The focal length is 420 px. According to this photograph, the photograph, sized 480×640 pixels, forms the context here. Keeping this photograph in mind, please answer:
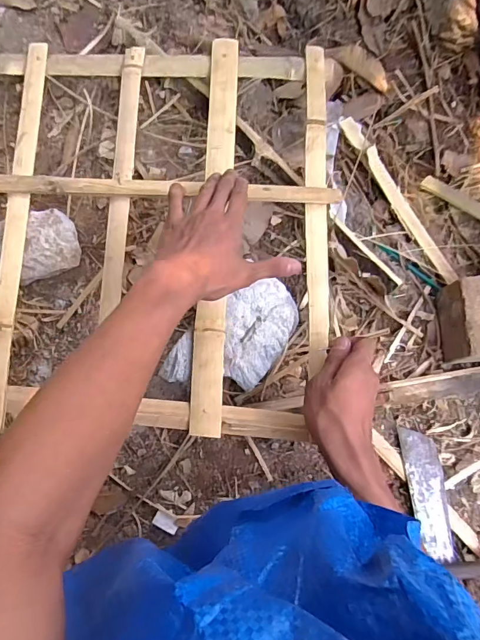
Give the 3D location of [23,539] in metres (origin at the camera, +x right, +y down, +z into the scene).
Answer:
(-0.107, 0.109, 0.187)

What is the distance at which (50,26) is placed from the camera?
645mm

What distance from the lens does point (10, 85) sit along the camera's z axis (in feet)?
2.018

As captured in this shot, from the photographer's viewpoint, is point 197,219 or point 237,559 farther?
point 197,219

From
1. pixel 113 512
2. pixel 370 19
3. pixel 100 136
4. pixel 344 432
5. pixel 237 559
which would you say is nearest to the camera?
pixel 237 559

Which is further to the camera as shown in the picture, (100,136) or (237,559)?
(100,136)

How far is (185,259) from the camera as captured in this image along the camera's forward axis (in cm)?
40.0

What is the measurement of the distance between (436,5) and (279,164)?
287 millimetres

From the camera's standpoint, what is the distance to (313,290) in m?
0.510

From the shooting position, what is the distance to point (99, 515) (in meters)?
0.492

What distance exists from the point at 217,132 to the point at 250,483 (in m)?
0.446

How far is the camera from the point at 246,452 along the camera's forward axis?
1.714 ft

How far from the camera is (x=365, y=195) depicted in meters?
0.637

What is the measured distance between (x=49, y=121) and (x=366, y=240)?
0.468m

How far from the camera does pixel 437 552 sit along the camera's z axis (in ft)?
1.653

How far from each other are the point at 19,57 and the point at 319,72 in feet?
1.321

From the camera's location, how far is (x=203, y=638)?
0.140m

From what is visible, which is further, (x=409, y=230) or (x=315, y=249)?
(x=409, y=230)

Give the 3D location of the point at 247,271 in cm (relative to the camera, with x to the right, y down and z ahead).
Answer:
(0.6, -4.6, 43.6)

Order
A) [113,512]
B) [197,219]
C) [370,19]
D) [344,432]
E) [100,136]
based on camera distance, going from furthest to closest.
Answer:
[370,19], [100,136], [113,512], [197,219], [344,432]

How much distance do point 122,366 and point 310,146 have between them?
404 mm

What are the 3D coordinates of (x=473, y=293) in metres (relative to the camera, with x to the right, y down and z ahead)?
(0.273, -0.026, 0.542)

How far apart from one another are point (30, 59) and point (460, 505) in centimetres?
80.1
